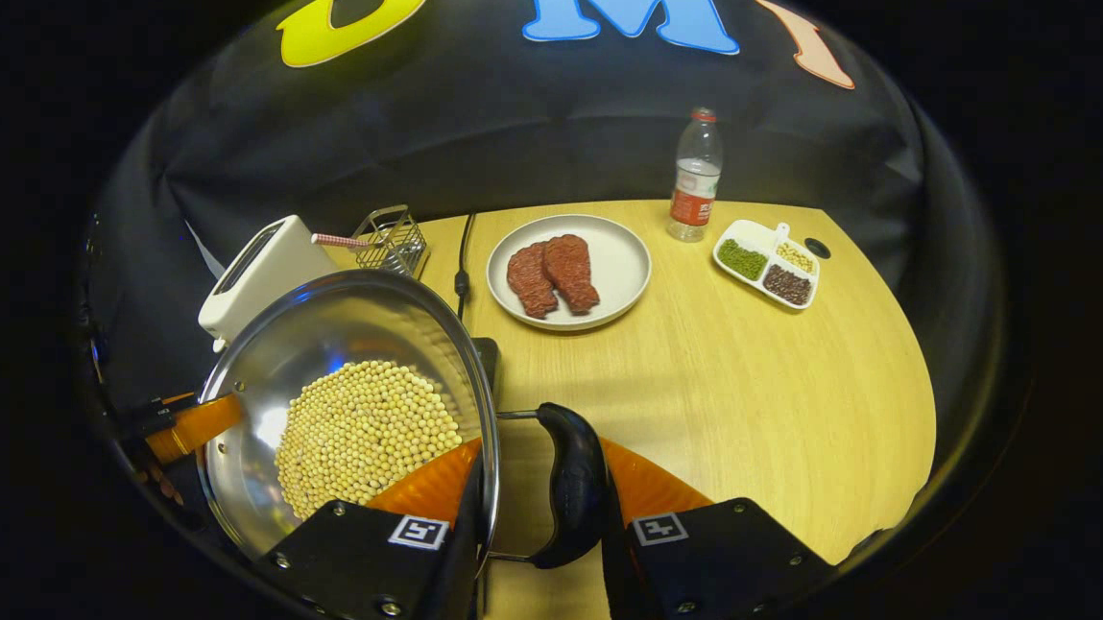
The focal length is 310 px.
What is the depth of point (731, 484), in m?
0.20
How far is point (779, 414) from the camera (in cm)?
22.3
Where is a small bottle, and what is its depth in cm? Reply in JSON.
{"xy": [700, 152], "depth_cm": 29.2}
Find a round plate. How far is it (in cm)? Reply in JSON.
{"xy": [619, 254], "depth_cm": 39.5}
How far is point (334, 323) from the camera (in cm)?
20.6
